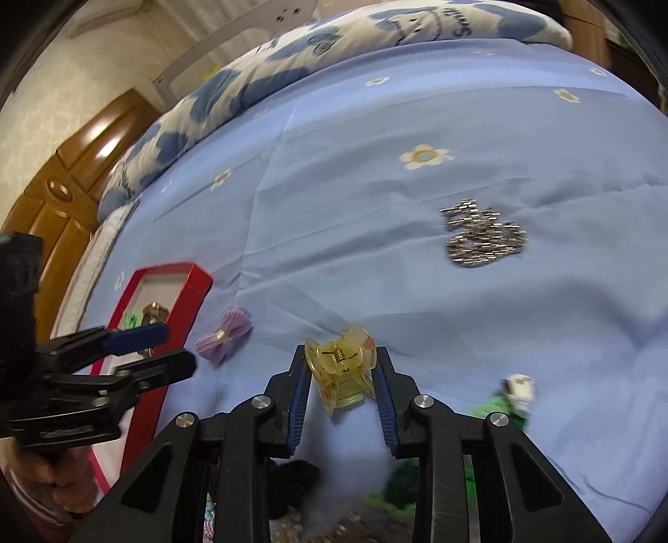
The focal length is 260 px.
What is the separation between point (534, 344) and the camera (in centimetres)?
10.2

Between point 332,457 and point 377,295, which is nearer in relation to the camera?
point 332,457

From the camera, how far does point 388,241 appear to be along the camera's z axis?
0.176 meters

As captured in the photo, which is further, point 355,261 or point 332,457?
point 355,261

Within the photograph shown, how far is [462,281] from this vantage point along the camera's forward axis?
139 millimetres

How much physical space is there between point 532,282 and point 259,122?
58.9 cm

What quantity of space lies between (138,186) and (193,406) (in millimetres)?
943

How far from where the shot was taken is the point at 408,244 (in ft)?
0.554

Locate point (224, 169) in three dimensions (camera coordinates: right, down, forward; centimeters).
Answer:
(-20.4, -20.9, 39.1)

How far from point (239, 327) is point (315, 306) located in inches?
2.37

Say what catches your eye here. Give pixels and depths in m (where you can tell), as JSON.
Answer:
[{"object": "cloud-print pillow", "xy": [334, 37]}, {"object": "black scrunchie", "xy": [292, 480], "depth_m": 0.097}, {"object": "silver chain", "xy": [479, 238]}]

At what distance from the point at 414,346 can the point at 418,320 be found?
1.5 centimetres

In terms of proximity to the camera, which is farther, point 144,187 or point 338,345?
point 144,187

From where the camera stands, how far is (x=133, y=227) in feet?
1.760

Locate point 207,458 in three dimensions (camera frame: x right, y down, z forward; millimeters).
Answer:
(-42, 54, 60)

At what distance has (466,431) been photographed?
0.063 m

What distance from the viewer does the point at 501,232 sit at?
0.471ft

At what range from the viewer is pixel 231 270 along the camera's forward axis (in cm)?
22.9
